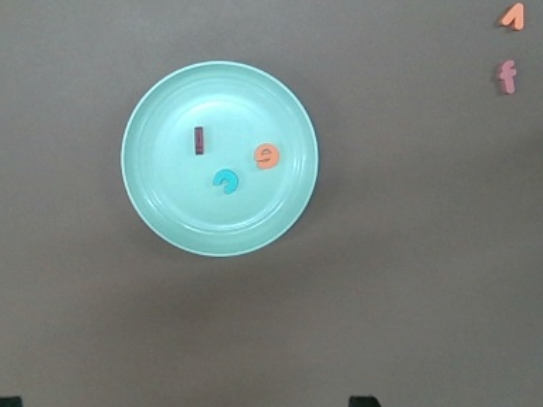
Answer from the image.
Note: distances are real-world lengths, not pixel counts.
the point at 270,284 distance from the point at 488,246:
24.3 centimeters
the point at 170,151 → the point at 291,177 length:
12.7 centimeters
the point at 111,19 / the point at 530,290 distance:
53.9 centimeters
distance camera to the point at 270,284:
60.6 centimeters
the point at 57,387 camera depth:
60.4 centimeters
